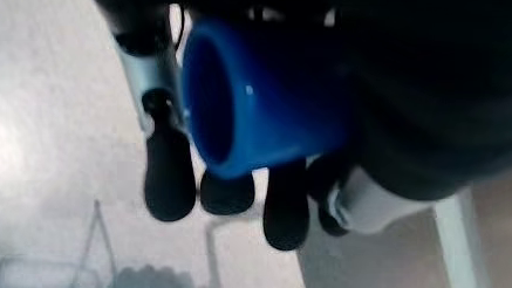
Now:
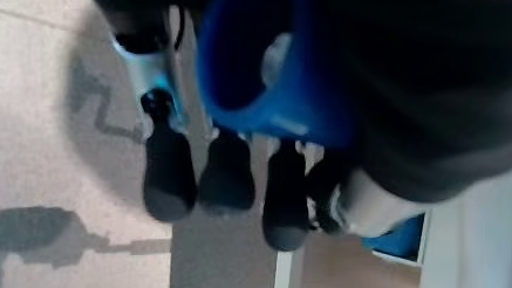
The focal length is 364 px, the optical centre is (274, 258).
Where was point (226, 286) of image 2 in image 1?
[358, 238]
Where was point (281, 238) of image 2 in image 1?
moved
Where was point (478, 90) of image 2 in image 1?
on the gripper
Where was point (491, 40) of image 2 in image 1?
on the gripper
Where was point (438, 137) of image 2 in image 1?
on the gripper
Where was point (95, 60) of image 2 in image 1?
hidden
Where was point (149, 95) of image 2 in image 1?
on the gripper
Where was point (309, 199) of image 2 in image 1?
on the gripper
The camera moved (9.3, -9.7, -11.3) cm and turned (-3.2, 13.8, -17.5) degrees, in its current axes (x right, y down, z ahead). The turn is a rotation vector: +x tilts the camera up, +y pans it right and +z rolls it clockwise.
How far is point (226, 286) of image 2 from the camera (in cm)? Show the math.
Match in image 1: (358, 238)
Lens distortion: small
Corrected for the turn = (358, 238) rotated by (3.2, -13.8, 17.5) degrees = (275, 231)
Shift in y = 231 - 286 = -55 px
Pixels from centre = 231 - 258 = -27 px
Depth = (focal length * move down - pixels from centre * move ahead) / shift = (364 * (-9.7) - (-27) * (-11.3)) / (-55) = (-3530.8 - 305.1) / (-55) = -3835.9 / (-55) = 69.7 cm
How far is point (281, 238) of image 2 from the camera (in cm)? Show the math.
Match in image 1: it moved, so can't triangulate
Depth: about 13.2 cm
